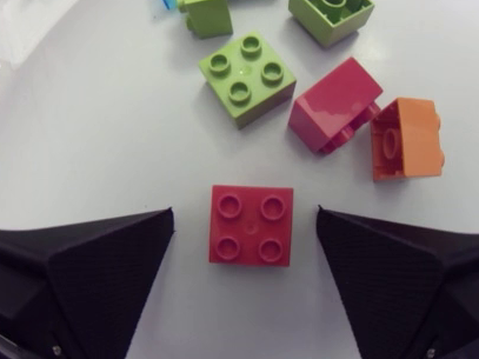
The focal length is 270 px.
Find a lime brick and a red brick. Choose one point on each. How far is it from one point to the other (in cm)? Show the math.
Lime brick: pixel (246, 72), depth ≈ 11.1 cm
Red brick: pixel (250, 225), depth ≈ 9.9 cm
Gap in the image plane ≈ 6.2 cm
Depth gap = 11.1 - 9.9 = 1.2 cm
Straight-line distance = √(gap in the image plane² + depth gap²) = √(6.2² + 1.2²) = 6.3 cm
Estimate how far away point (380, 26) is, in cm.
13.2
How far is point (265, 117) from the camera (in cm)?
12.6
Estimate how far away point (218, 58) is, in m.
0.112
